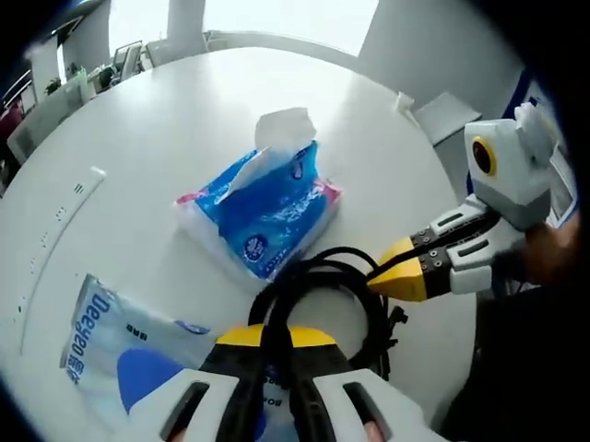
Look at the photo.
I'd like the distance from the camera to the spot at pixel (163,148).
A. 18.3 inches
B. 8.8 inches
=> B.
Quick one: depth of the spot at pixel (233,73)?
A. 16.3 inches
B. 35.5 inches
=> A.
Check whether the distance from the camera to the spot at pixel (429,148) is below 35 inches.
A. Yes
B. No
=> A.
